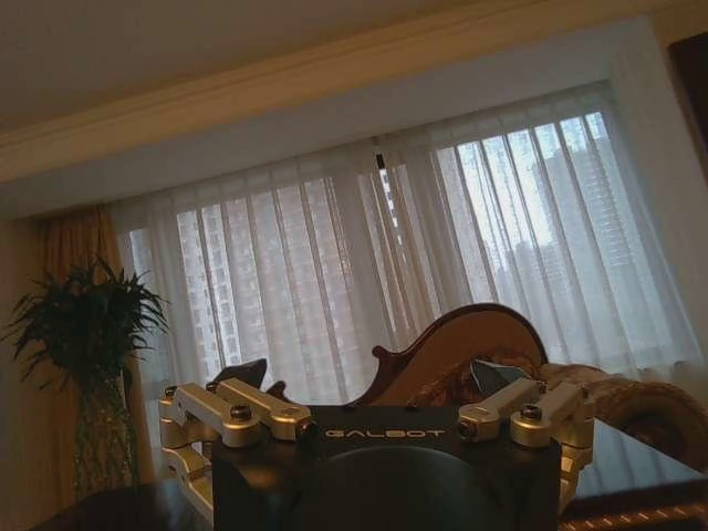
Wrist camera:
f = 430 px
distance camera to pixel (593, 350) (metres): 2.61
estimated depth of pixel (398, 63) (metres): 2.05
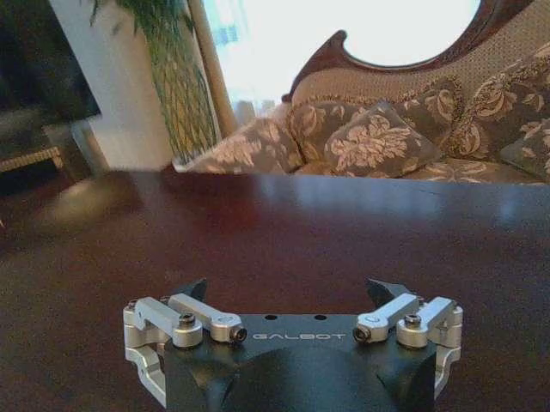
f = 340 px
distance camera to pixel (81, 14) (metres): 2.13
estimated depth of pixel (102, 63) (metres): 2.30
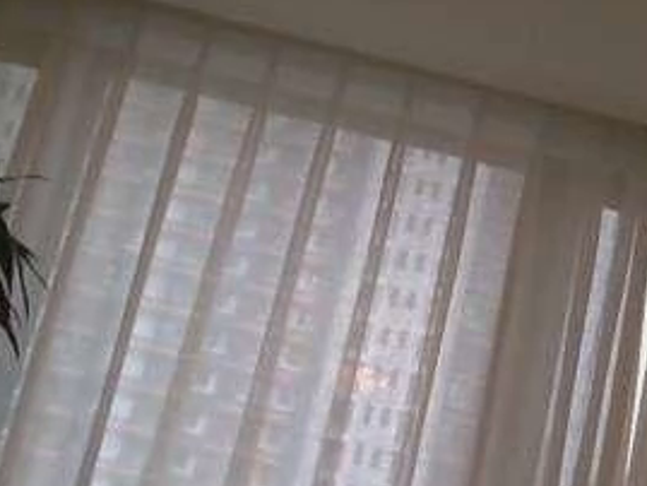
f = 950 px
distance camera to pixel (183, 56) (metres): 2.62
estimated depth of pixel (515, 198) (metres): 2.54
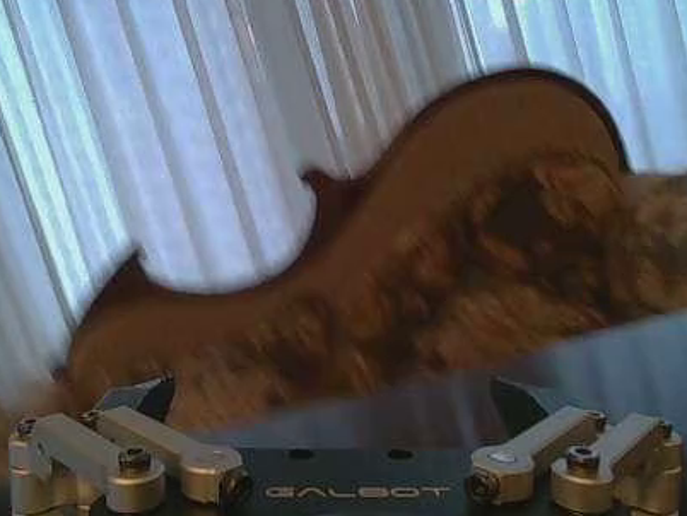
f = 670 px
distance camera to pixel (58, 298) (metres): 2.47
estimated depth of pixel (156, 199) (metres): 2.40
